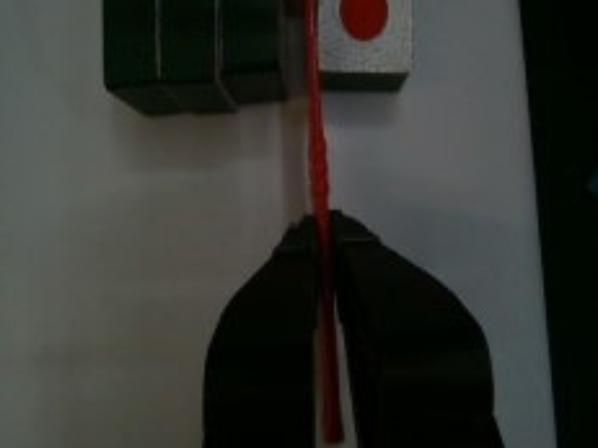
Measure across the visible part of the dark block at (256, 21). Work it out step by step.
Physical size ≈ 1.9 cm
Opposite edges: (224, 23), (280, 20)
Apparent size = √((280 - 224)² + (23 - 20)²) = 56 px
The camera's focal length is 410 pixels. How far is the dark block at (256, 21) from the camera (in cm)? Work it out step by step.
Depth = focal length × physical size / apparent size = 410 × 1.9 / 56 = 13.9 cm
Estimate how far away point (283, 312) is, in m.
0.084
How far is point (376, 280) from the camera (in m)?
0.092
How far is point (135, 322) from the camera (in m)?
0.172
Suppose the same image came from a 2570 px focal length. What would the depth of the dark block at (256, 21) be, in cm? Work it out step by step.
Depth = focal length × physical size / apparent size = 2570 × 1.9 / 56 = 87.2 cm
